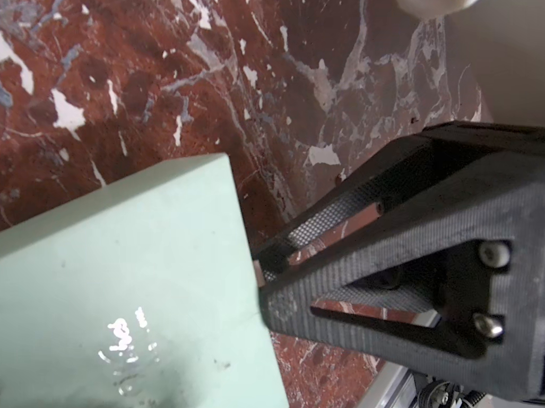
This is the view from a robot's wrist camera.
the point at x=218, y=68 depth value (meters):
0.15
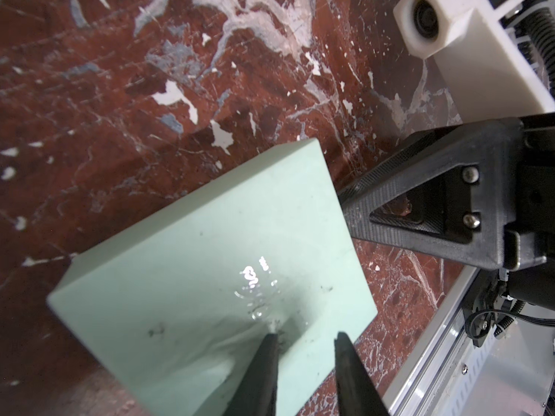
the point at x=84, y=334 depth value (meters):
0.07
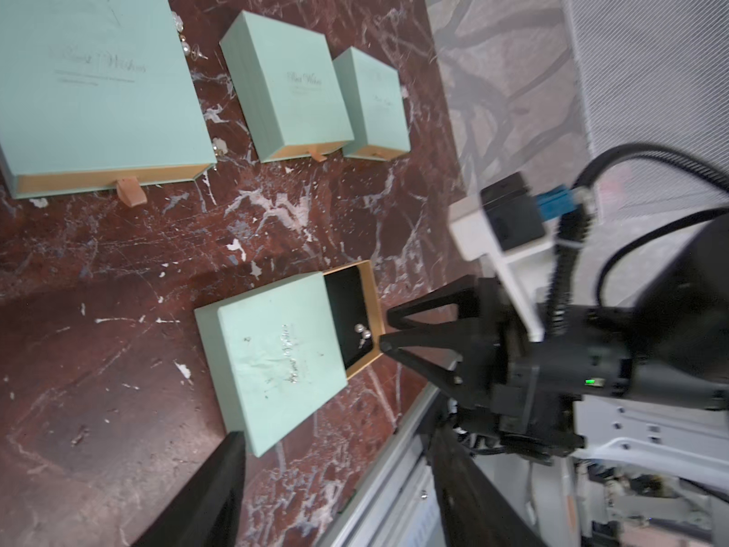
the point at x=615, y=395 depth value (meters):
0.21
